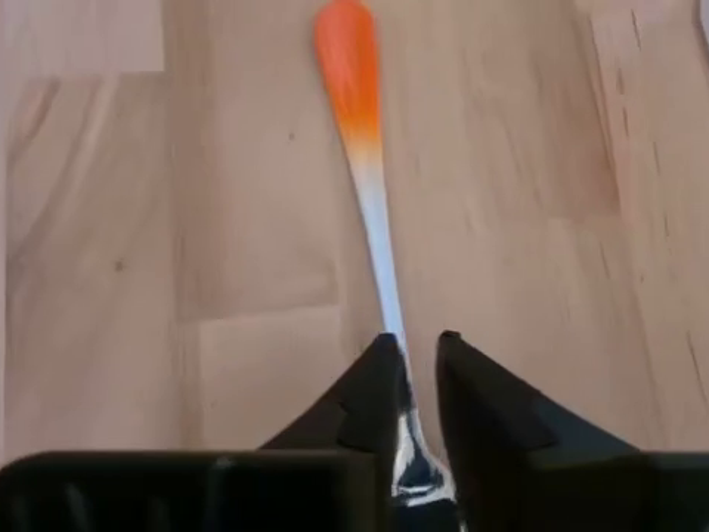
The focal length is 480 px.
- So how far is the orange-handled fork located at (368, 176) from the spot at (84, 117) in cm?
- Looks like 8.7cm.
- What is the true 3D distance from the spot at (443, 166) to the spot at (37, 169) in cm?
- Straight line: 12.1cm.
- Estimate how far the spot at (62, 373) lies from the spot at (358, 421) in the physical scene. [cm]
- Just about 10.5cm.
